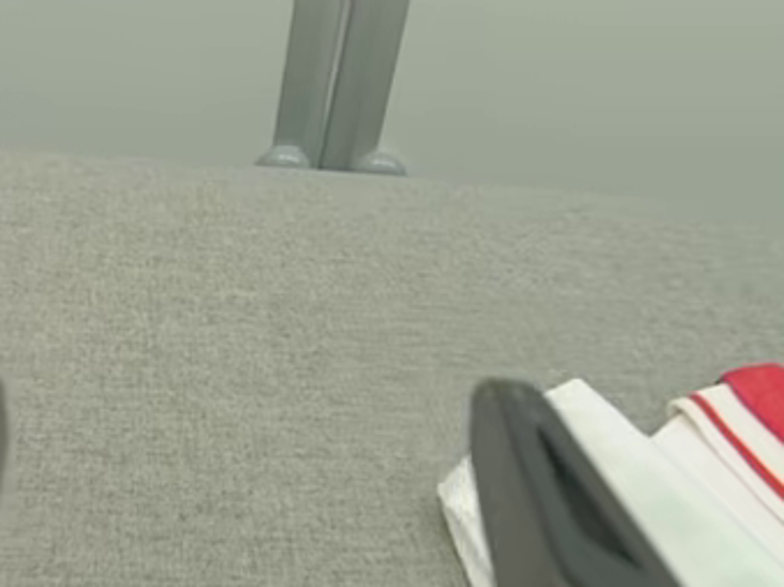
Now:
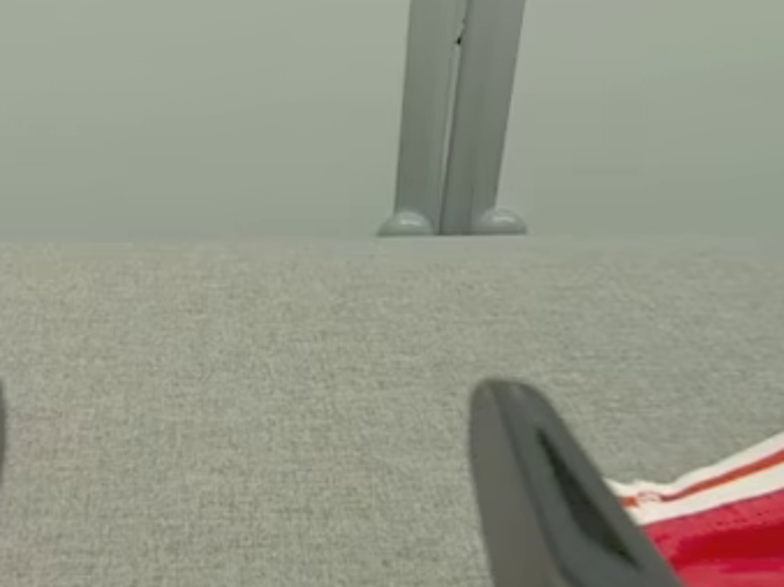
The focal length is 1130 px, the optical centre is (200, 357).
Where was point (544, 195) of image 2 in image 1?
[419, 133]
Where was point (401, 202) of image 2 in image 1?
[281, 134]
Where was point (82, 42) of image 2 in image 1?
out of view
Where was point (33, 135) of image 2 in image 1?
out of view
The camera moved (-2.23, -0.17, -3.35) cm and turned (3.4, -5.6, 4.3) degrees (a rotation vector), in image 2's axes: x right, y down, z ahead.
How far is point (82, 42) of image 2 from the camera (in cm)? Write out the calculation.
In image 1: out of view, so can't triangulate
Depth ≈ 71.2 cm
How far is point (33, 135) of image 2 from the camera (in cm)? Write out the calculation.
In image 1: out of view, so can't triangulate
Depth ≈ 74.0 cm
